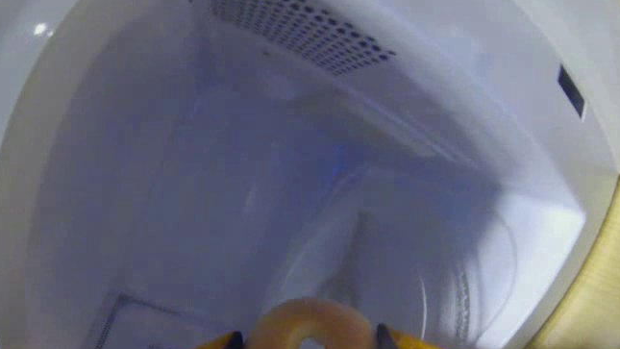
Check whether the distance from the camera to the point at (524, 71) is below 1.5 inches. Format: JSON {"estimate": false}
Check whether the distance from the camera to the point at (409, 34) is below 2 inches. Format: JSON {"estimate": false}
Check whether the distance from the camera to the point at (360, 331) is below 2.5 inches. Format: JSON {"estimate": false}
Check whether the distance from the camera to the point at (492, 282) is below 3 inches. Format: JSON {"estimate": false}
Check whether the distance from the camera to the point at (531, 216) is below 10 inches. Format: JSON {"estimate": true}
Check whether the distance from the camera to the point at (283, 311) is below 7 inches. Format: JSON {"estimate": true}
